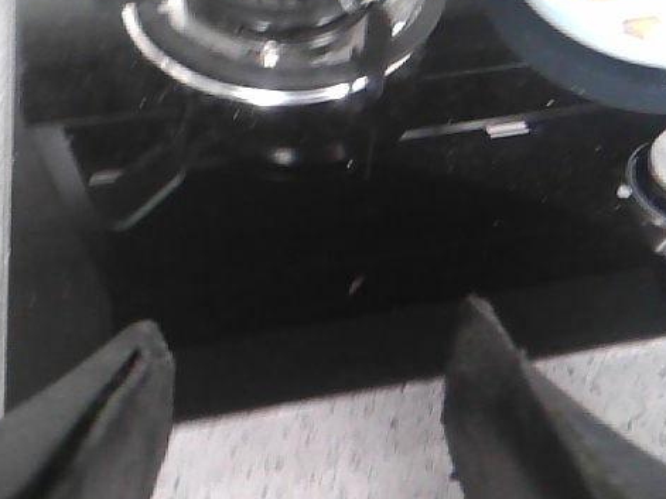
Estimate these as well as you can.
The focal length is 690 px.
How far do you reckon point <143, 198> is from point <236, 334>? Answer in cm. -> approximately 8.2 centimetres
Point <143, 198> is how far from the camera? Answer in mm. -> approximately 321 millimetres
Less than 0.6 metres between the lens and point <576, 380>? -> yes
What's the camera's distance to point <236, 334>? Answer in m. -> approximately 0.290 metres
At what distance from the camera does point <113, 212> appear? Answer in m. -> approximately 0.316 metres
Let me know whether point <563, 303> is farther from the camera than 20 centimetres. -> yes
